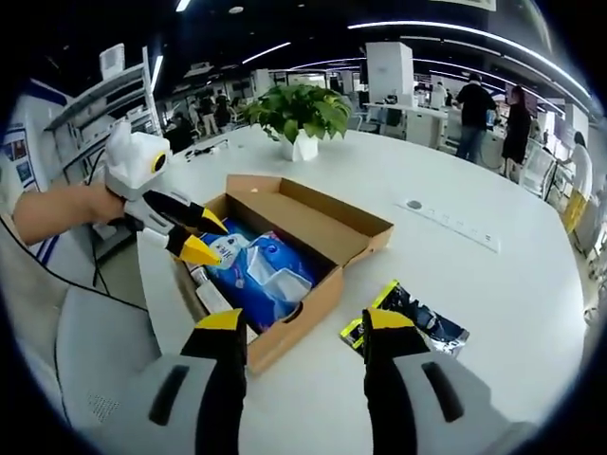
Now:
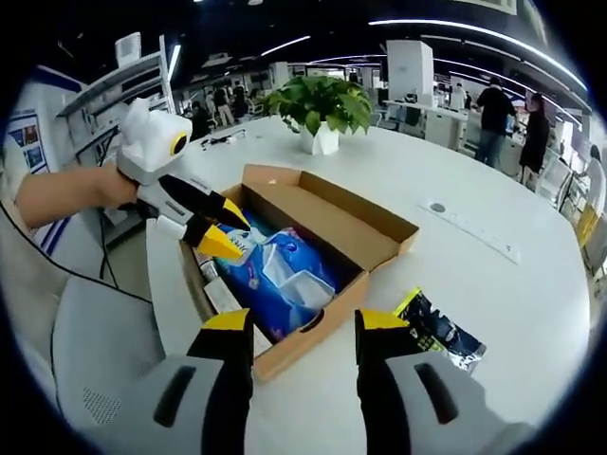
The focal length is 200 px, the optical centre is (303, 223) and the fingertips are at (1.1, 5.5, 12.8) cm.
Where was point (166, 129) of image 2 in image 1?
[146, 150]
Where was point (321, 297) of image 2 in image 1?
[300, 291]
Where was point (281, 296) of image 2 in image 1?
[265, 292]
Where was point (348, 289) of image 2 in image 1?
[323, 283]
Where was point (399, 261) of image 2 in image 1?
[375, 256]
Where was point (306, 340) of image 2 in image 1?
[291, 331]
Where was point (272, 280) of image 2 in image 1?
[256, 279]
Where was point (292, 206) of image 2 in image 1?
[272, 211]
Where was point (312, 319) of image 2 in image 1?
[293, 311]
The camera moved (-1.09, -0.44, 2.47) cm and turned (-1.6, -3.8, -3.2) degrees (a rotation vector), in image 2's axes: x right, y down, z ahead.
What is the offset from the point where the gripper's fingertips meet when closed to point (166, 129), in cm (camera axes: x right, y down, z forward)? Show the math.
In image 1: (146, 150)
Lens distortion: too large to triangulate
Depth ≈ 13.7 cm
Right of the camera ≈ -12.6 cm
Down from the camera ≈ -8.7 cm
From the fingertips = (right, down, depth) - fingertips = (-12.6, -8.7, 13.7) - (1.1, 5.5, 12.8) = (-13.7, -14.2, 0.9) cm
Is that point where the fingertips would close? no
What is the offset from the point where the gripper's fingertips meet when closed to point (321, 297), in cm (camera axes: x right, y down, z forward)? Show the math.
In image 1: (300, 291)
Lens distortion: too large to triangulate
Depth ≈ 18.4 cm
Right of the camera ≈ 1.8 cm
Down from the camera ≈ 7.1 cm
From the fingertips = (right, down, depth) - fingertips = (1.8, 7.1, 18.4) - (1.1, 5.5, 12.8) = (0.7, 1.6, 5.6) cm
Is that point where the fingertips would close? no
